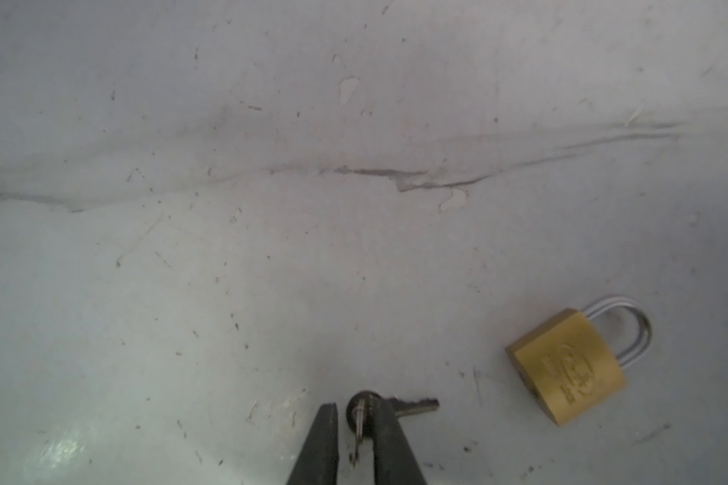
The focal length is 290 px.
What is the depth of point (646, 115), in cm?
9.9
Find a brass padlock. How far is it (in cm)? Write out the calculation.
Location: (566, 363)
Edges: (530, 390), (645, 313)
Apparent size = √((645 − 530)² + (390 − 313)²) = 138 px
Actual size ≈ 4.6 cm
Depth = focal length × actual size / apparent size = 290 × 4.6 / 138 = 9.7 cm
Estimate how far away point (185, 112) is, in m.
0.117
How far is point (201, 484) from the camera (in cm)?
10.8
